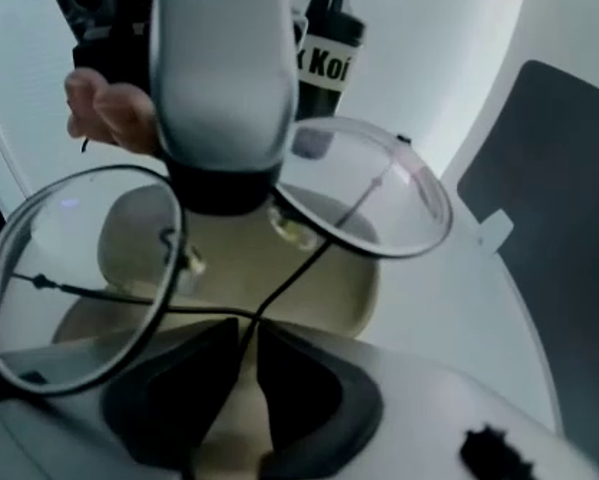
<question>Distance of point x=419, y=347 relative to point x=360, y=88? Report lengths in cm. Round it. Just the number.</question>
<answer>49</answer>
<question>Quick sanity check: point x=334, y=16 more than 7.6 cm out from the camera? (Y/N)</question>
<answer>Y</answer>
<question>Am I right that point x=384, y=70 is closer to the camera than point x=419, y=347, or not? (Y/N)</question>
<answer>N</answer>
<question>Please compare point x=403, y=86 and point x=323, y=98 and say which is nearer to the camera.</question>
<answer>point x=323, y=98</answer>
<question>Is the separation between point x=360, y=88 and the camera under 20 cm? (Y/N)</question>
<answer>N</answer>
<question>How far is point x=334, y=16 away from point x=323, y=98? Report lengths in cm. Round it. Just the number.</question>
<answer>9</answer>
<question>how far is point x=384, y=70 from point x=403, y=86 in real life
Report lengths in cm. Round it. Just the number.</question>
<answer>6</answer>
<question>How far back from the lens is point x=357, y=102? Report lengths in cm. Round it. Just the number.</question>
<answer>44</answer>
